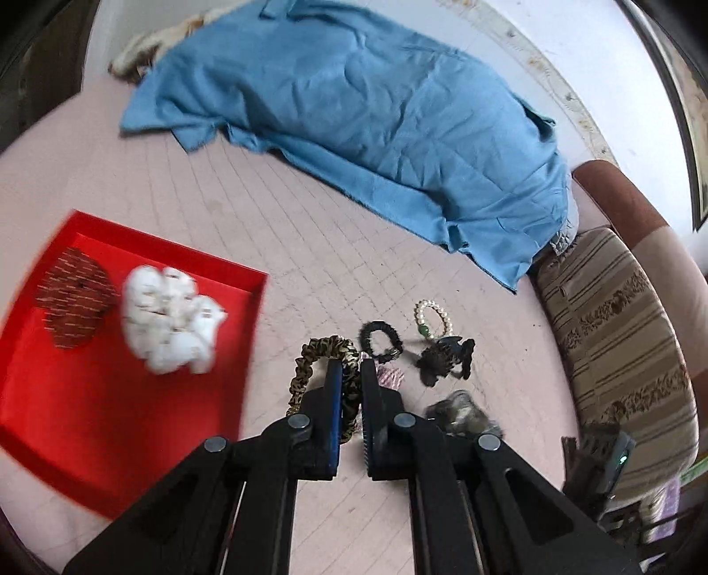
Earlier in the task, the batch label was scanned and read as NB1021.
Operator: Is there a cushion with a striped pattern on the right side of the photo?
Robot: Yes, there is.
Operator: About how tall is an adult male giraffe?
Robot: An adult male giraffe is about 5 to 5.5 metres tall.
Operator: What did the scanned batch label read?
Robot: NB1021
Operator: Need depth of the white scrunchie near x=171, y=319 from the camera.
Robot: 7.1 inches
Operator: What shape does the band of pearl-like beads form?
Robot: It forms a ring.
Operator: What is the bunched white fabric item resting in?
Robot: The red tray
